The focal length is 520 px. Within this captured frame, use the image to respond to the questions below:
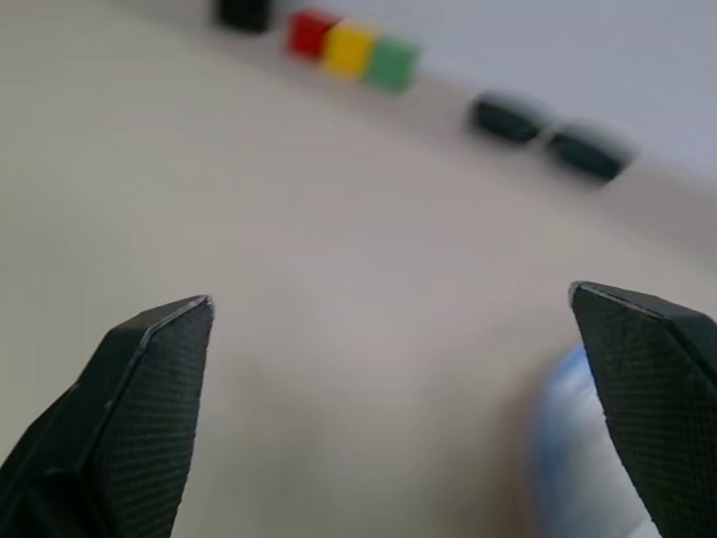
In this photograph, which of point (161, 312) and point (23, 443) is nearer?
point (23, 443)

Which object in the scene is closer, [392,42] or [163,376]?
[163,376]

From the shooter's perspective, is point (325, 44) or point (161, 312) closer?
point (161, 312)

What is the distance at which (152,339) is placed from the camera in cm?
7.3

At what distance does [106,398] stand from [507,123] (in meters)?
0.462

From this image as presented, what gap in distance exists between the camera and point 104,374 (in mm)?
65

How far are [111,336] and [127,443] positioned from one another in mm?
16

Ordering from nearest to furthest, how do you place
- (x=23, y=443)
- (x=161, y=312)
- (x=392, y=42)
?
(x=23, y=443)
(x=161, y=312)
(x=392, y=42)

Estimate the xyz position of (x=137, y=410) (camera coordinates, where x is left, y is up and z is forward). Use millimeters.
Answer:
(29, -18, 66)

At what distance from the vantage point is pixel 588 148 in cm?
45.6

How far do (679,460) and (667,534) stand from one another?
11 millimetres

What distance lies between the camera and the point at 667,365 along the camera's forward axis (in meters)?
0.073

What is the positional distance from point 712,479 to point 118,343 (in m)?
0.079

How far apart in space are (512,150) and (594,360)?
0.388 metres

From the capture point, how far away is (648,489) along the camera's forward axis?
7.7 cm

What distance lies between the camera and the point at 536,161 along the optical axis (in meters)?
0.443

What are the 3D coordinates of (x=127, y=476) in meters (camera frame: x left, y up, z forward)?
(0.029, -0.026, 0.063)

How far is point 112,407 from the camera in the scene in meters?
0.061

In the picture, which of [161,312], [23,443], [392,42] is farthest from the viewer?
[392,42]

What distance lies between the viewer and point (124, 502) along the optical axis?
62mm

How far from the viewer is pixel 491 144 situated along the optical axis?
17.75 inches

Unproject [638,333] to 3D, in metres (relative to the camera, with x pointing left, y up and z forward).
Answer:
(-0.043, -0.010, 0.081)
